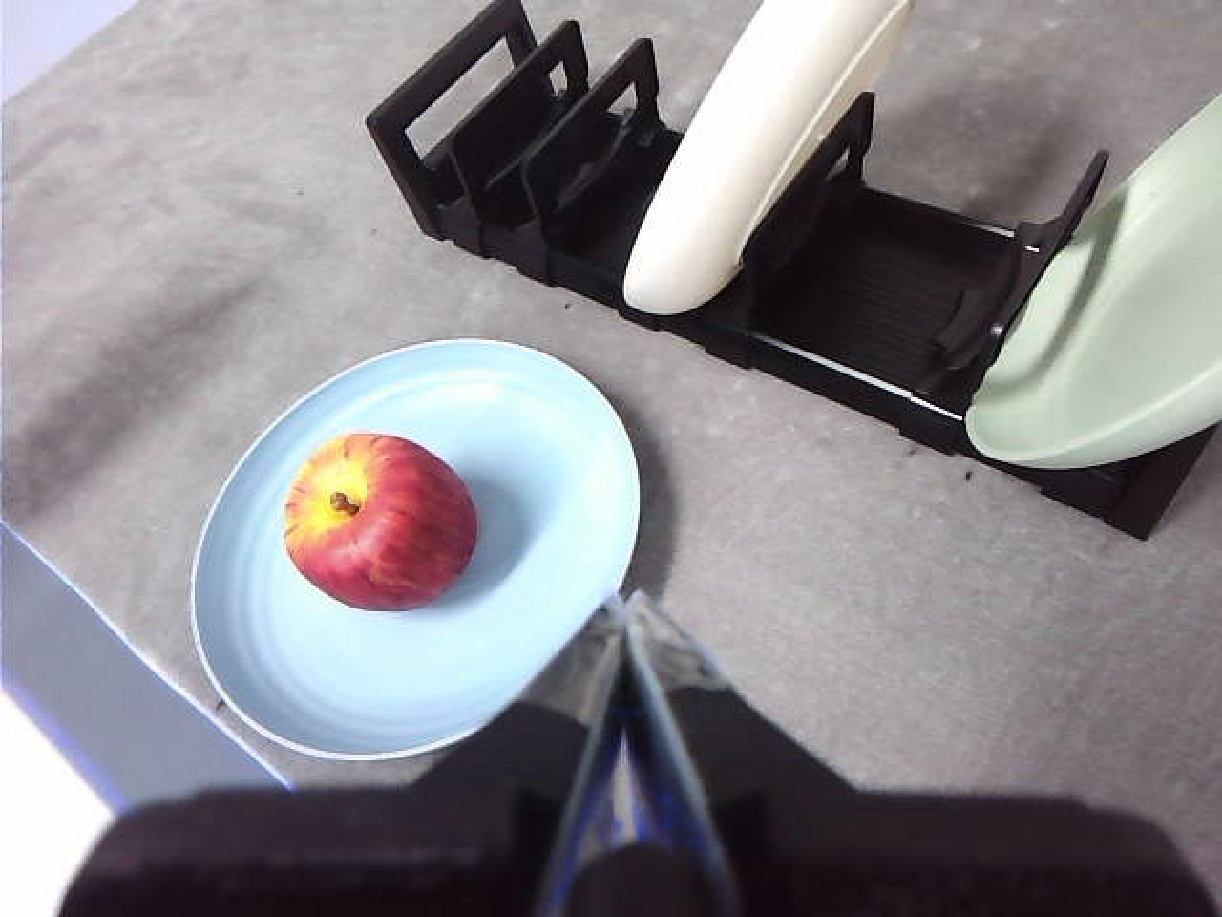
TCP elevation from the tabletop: 209mm.
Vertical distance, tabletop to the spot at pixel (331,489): 69mm.
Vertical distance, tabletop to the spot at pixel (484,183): 40mm.
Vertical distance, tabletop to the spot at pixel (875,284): 0mm.
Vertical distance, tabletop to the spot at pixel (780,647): 0mm.
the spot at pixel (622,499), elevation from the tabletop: 18mm.
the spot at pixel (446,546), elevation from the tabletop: 41mm.
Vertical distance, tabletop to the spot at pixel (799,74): 161mm.
